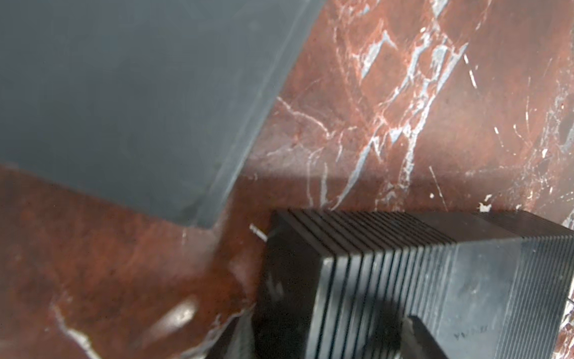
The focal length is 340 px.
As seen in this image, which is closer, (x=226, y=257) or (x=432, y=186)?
(x=226, y=257)

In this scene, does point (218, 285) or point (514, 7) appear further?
point (514, 7)

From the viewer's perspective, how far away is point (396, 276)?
91mm

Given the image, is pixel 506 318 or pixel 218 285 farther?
pixel 506 318

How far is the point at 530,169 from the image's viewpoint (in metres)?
0.157

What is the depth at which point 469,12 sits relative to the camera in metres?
0.113

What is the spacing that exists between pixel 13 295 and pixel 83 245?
15mm

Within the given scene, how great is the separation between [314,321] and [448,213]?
76 millimetres

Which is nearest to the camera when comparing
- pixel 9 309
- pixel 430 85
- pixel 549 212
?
pixel 9 309

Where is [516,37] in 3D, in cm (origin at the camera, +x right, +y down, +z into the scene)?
(9.7, -5.6, 12.8)

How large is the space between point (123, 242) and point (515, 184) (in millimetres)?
164

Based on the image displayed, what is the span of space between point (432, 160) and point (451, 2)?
2.11 inches

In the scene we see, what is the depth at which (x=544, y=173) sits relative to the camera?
164 mm

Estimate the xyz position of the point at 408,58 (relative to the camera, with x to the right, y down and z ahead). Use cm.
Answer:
(4.1, -3.8, 10.7)

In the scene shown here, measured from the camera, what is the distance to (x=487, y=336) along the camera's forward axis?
0.119m

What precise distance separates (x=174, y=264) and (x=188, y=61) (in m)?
0.054

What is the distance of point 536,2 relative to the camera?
128 millimetres

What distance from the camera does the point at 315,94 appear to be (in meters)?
0.096

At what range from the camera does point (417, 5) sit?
10.3 cm

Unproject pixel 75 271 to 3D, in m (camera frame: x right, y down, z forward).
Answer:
(-0.046, 0.018, 0.083)

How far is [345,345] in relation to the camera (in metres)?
0.089

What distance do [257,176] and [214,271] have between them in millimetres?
27

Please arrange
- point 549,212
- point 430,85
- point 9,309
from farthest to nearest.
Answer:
point 549,212 > point 430,85 > point 9,309
